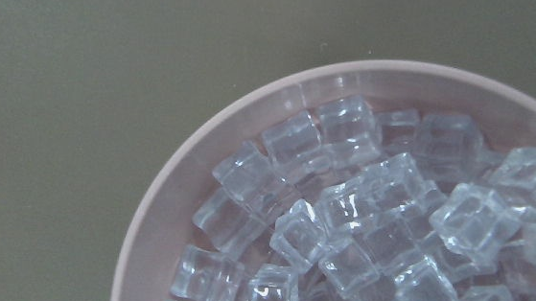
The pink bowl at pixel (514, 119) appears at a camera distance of 7.0 inches.
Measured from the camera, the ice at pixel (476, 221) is 7.5 inches away.
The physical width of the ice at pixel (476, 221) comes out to 1.1 inches.
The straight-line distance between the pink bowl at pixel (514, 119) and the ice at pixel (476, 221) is 1.9 inches.
